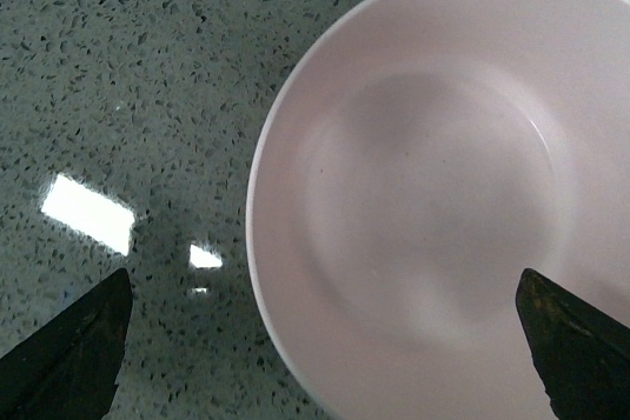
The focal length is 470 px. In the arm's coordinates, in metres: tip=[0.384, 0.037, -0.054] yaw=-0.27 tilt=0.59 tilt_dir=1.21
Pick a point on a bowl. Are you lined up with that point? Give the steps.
Bowl: pixel (456, 141)
Where the gripper would land: (294, 259)
Gap right in the picture ≈ 0.053 m
Gap up in the picture ≈ 0.037 m
Picture right, in the arm's axes = (cos(yaw), sin(yaw)) = (cos(-0.27), sin(-0.27)) = (0.964, -0.267)
Picture up, in the arm's axes = (-sin(yaw), cos(yaw)) = (0.267, 0.964)
Move = gap right · picture right + gap up · picture up = 0.053 · (0.964, -0.267) + 0.037 · (0.267, 0.964) = (0.061, 0.022) m
New position = tip + move = (0.384, 0.037) + (0.061, 0.022) = (0.445, 0.059) m
Distance to move = √(0.061² + 0.022²) = 0.065 m
Lined up (within 0.02 m)? 0.065 ≥ 0.02, so no
